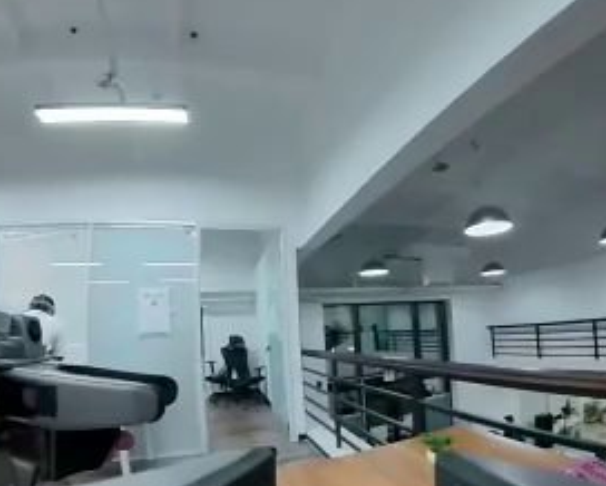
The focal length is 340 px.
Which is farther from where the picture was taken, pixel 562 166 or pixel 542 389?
pixel 562 166

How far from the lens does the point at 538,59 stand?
100.8cm

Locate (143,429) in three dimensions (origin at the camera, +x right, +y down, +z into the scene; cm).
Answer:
(-157.8, 171.5, 285.3)

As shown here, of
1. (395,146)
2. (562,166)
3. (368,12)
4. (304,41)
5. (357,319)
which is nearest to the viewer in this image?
(395,146)

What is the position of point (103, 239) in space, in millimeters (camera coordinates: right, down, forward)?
(-2007, -67, 3251)

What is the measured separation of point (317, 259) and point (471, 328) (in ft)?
12.960

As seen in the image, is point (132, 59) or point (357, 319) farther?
point (357, 319)

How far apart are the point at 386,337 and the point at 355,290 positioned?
4.143 ft

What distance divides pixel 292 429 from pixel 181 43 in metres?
3.870

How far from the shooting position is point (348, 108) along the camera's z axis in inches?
101.49

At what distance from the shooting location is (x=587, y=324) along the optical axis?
491.9 centimetres

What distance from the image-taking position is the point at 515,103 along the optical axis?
3.075 metres

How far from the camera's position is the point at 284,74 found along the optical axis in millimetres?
3166

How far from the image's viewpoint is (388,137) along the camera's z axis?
191.1 centimetres

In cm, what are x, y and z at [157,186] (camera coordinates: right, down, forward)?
(-153.8, -60.9, 351.3)

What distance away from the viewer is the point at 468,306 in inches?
272.16

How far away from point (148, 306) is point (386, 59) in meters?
2.950

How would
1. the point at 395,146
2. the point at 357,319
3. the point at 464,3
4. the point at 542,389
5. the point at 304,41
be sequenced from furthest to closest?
1. the point at 357,319
2. the point at 304,41
3. the point at 395,146
4. the point at 464,3
5. the point at 542,389

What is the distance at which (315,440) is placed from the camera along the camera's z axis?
2977mm

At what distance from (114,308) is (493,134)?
4.579m

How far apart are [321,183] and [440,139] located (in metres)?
1.615

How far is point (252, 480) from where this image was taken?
8.0cm

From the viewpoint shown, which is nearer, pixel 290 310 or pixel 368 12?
pixel 368 12
